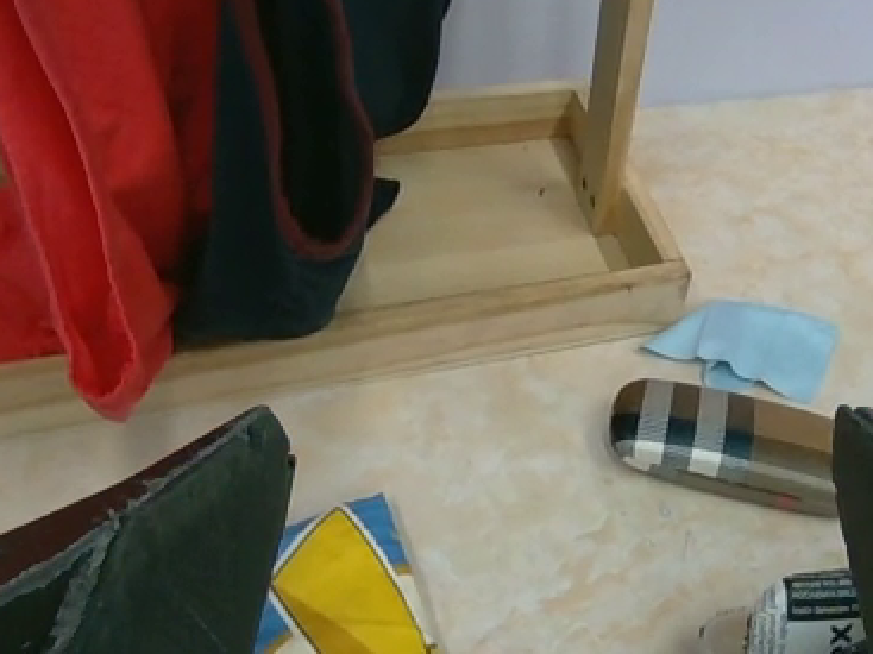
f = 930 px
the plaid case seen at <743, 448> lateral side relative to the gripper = right
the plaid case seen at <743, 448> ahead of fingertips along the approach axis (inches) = 8
